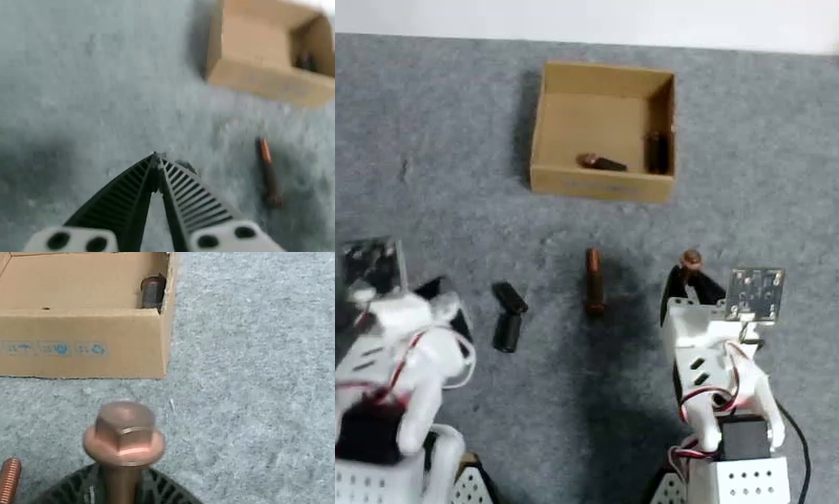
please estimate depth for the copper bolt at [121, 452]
Approximately 10.8 centimeters.

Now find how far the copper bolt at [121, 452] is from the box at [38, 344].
Approximately 15.5 centimeters.

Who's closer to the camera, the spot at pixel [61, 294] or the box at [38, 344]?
The box at [38, 344].

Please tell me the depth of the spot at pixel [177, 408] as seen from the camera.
Approximately 24.3 centimeters.

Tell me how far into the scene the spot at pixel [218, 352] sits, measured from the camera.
Approximately 27.3 centimeters.

